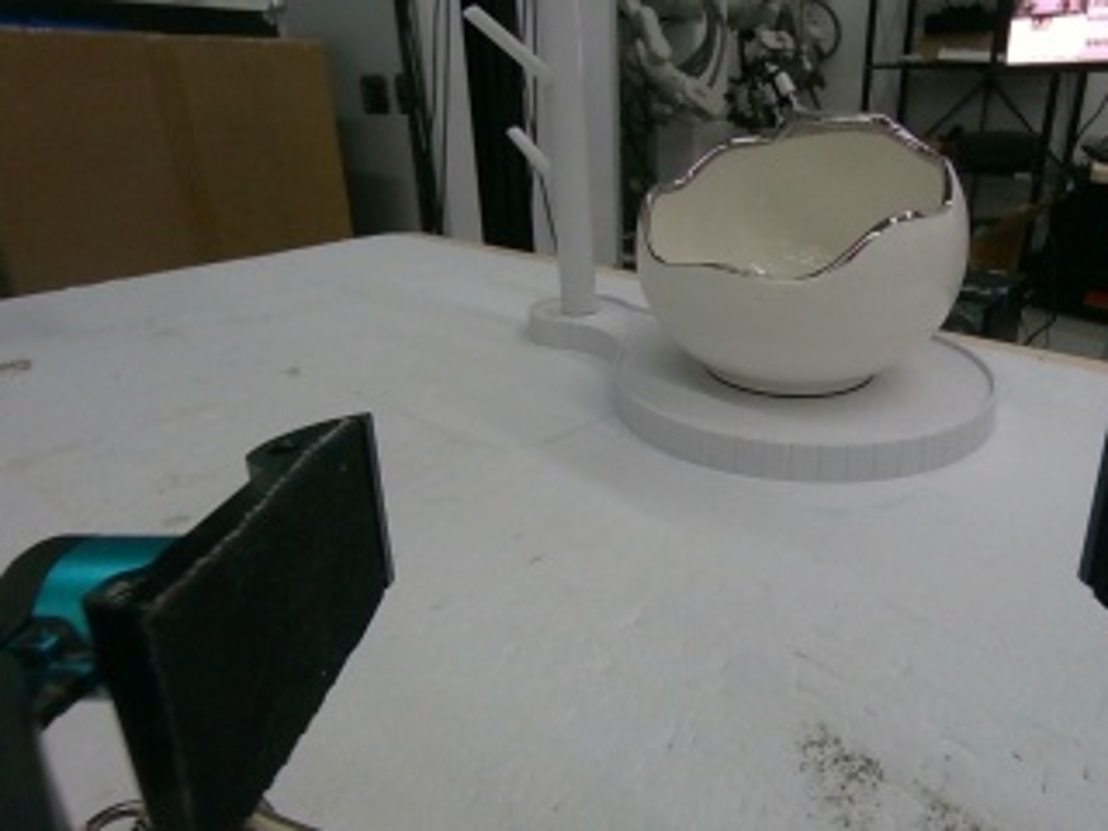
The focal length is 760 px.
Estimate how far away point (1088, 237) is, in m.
2.433
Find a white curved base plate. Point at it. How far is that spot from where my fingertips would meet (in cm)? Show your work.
Where the fingertips would meet: at (713, 458), depth ≈ 11.2 cm
White curved base plate: at (884, 431), depth ≈ 27.8 cm
Forward = object depth − fingertip depth = 27.8 − 11.2 = 16.6 cm
Right of the fingertips ≈ 7.6 cm
Down from the fingertips ≈ 0.0 cm
Straight-line distance = √(forward² + right² + down²) = √(16.6² + 7.6² + 0.0²) = 18.3 cm
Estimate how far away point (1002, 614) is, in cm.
20.3
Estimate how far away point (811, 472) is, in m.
0.270
